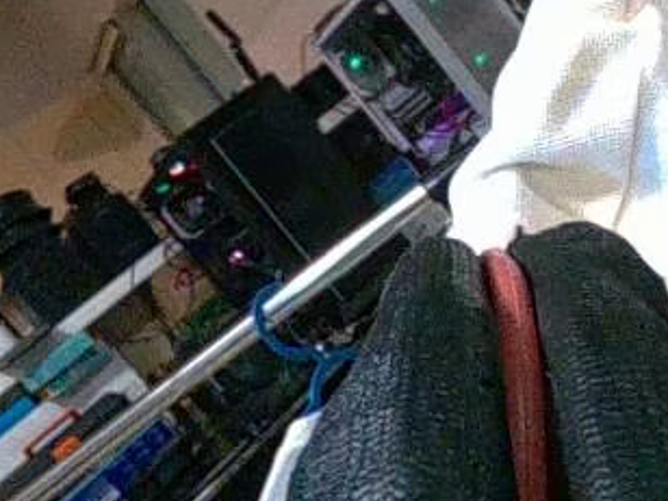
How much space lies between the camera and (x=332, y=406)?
0.231 ft

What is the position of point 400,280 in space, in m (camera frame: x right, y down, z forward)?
(0.006, 0.003, 0.081)

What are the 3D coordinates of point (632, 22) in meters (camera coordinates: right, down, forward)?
(0.051, -0.039, 0.143)

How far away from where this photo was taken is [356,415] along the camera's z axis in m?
0.066

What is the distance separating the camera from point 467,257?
0.279 feet

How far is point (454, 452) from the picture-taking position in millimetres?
61

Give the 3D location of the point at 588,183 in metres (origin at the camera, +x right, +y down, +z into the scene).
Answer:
(0.039, -0.010, 0.128)

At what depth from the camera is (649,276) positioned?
8.6 centimetres

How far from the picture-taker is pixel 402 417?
0.064m

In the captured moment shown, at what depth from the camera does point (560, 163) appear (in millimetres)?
128

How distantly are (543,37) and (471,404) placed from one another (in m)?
0.095

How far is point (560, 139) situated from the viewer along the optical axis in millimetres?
129

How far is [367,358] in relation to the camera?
0.071m
